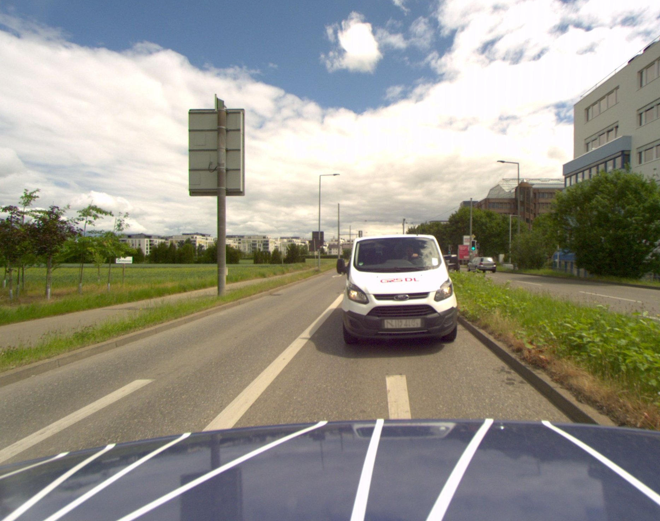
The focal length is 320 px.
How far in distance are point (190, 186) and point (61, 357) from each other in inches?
358

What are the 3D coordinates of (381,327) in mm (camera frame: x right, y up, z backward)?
(826, -1031, -4877)

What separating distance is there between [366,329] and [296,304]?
716cm

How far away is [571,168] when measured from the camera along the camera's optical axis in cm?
3572

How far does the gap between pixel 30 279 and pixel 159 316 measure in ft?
98.7

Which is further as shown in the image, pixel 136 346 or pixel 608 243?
pixel 608 243

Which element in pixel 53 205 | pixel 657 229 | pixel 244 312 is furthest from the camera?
pixel 53 205

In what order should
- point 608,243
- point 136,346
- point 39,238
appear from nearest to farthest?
point 136,346 < point 608,243 < point 39,238

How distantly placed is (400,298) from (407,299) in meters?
0.12

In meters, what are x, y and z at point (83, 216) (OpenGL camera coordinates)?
(-13.93, 2.56, -21.36)

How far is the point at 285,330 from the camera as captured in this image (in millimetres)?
7787

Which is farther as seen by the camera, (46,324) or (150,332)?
(46,324)

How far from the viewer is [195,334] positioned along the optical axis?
313 inches

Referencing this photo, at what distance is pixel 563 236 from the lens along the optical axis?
1808 centimetres

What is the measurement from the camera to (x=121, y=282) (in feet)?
90.0

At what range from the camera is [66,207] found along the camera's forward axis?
22.2 meters

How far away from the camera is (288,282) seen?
18166 millimetres

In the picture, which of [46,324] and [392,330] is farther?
[46,324]

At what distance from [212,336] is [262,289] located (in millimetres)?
6972

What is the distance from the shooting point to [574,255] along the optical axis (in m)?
17.4

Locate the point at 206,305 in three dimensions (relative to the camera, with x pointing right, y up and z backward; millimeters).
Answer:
(-3858, -1474, -11371)

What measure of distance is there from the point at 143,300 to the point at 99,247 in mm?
5799

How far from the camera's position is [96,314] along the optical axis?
48.1ft
